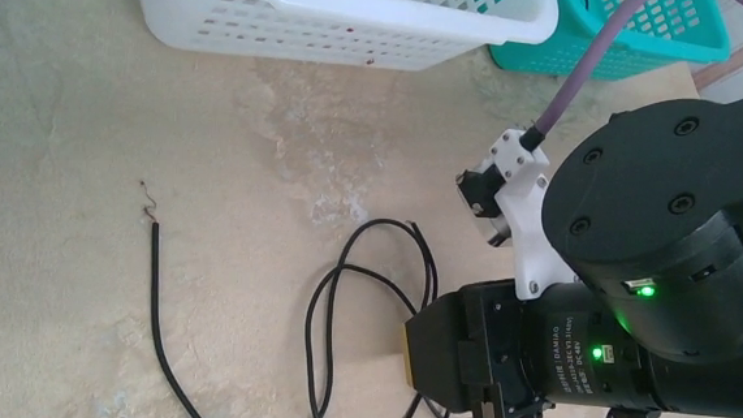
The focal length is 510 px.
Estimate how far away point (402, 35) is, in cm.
28.5
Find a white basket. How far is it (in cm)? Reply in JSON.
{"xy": [409, 14], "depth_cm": 24.9}
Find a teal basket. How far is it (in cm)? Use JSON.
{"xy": [681, 25], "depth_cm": 51.1}
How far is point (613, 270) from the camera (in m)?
0.133
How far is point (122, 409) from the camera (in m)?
0.232
